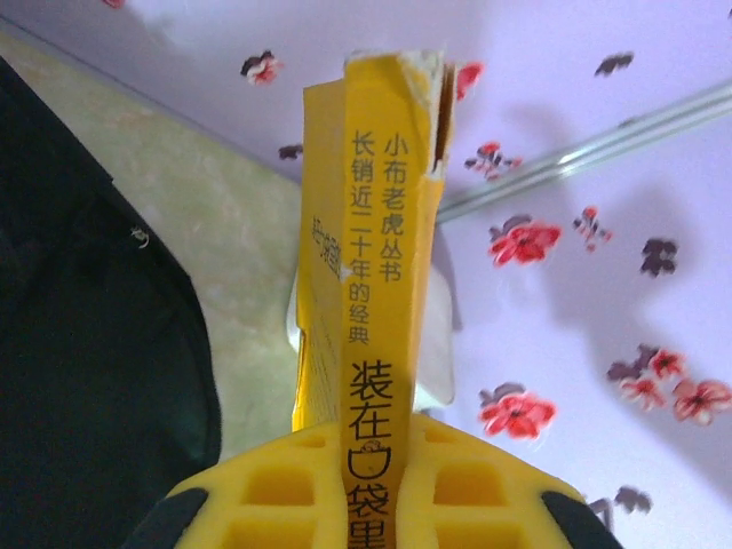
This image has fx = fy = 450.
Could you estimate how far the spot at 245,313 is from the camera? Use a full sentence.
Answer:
Seen from the camera, the spot at 245,313 lies at a depth of 47.2cm.
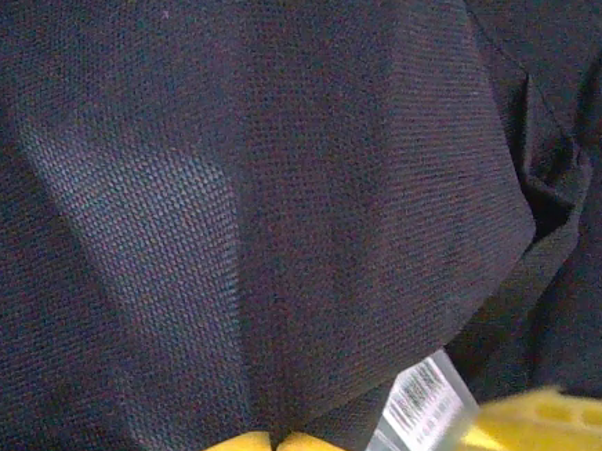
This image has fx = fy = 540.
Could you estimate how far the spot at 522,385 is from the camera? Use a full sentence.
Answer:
Seen from the camera, the spot at 522,385 lies at a depth of 24.1cm.
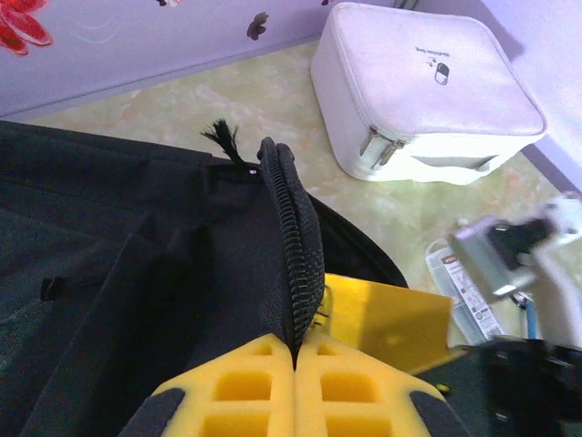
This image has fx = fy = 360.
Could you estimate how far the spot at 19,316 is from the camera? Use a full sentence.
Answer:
Seen from the camera, the spot at 19,316 lies at a depth of 25.4cm.
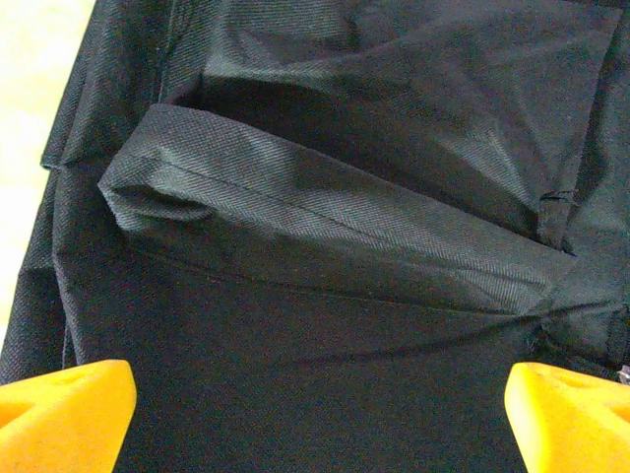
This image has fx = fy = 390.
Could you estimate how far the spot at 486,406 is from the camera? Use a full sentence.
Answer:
Seen from the camera, the spot at 486,406 lies at a depth of 20.7cm.
